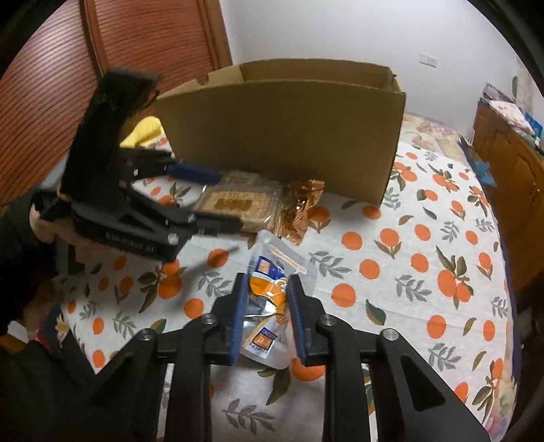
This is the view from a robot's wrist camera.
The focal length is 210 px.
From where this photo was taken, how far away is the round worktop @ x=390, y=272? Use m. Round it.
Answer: 0.15 m
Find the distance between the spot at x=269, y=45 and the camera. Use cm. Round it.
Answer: 147 cm
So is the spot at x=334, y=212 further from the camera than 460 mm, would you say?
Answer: No
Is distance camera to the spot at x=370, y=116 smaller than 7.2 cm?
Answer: No
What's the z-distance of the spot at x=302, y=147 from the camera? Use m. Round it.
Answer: 0.19 m
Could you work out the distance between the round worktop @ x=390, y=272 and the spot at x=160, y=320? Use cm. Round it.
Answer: 20 cm
